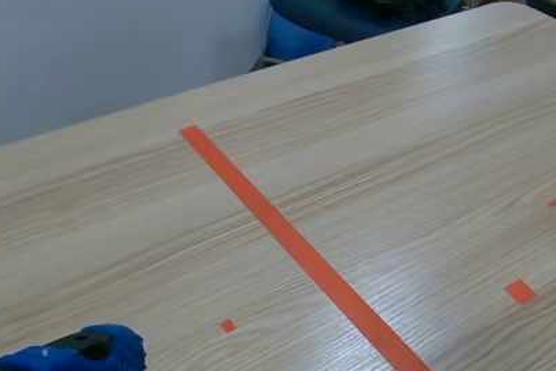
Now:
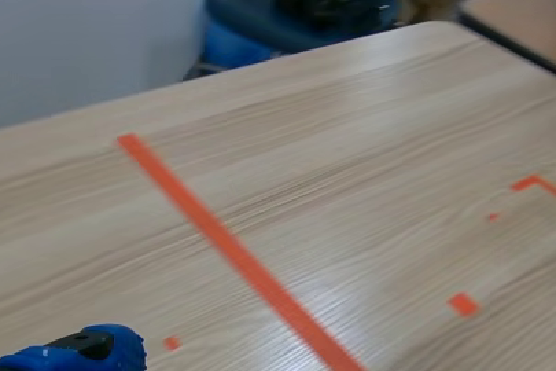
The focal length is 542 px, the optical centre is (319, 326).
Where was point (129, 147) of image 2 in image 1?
[191, 139]
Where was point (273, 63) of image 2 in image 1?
[333, 53]
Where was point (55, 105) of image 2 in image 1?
[127, 102]
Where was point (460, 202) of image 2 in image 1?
[521, 188]
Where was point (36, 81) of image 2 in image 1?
[110, 81]
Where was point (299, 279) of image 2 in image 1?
[354, 265]
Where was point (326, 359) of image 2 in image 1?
[378, 343]
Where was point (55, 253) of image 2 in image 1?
[122, 240]
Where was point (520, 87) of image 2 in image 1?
out of view
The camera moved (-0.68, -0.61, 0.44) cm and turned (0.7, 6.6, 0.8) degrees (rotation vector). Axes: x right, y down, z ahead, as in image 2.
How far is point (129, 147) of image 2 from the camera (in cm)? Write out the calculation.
In image 1: (191, 139)
Lens distortion: small
Without the rotation = (191, 139) rotated by (-0.7, -6.6, -0.8) degrees = (121, 142)
Parallax in x = 121 - 129 = -8 px, too small to triangulate
Depth by eye: about 49.1 cm
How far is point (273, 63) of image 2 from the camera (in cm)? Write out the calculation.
In image 1: (333, 53)
Lens distortion: small
Without the rotation = (333, 53) rotated by (-0.7, -6.6, -0.8) degrees = (267, 60)
Parallax in x = 267 - 273 = -6 px, too small to triangulate
Depth by eye: about 62.5 cm
